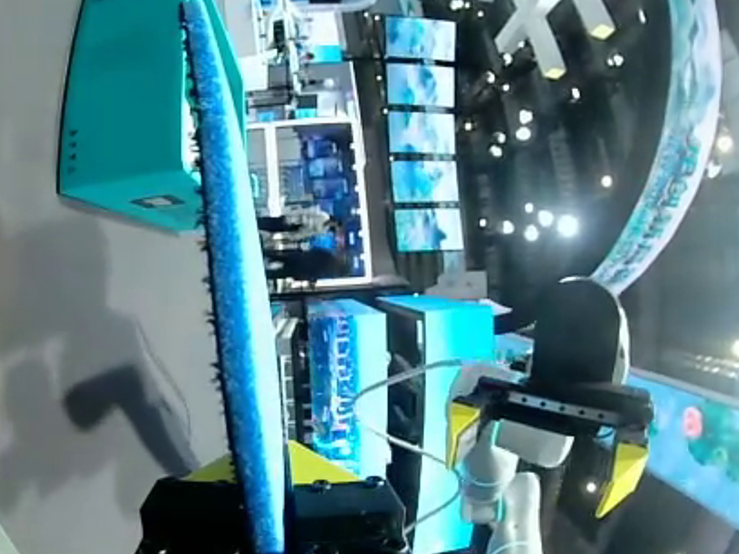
As far as I can tell, the spot at pixel column 477, row 343 is 2.41 metres from the camera.
Comparing the spot at pixel column 13, row 404 and the spot at pixel column 363, row 362, the smaller distance from the camera belongs to the spot at pixel column 13, row 404.
The z-distance from the camera to the spot at pixel column 319, row 160 is 6.67 metres.
The distance from the camera to the spot at pixel column 9, row 352 is 0.20 metres.
The distance of the spot at pixel column 363, row 362 from the spot at pixel column 477, row 343 is about 0.82 metres.
In this photo, of the spot at pixel column 143, row 98 and the spot at pixel column 473, row 78, the more distant one is the spot at pixel column 473, row 78.
The 3D distance between the spot at pixel column 143, row 98 and the spot at pixel column 9, row 352 comes to 0.26 metres.
The segment joining the spot at pixel column 13, row 404 and the spot at pixel column 473, row 78 has a length of 8.15 metres.
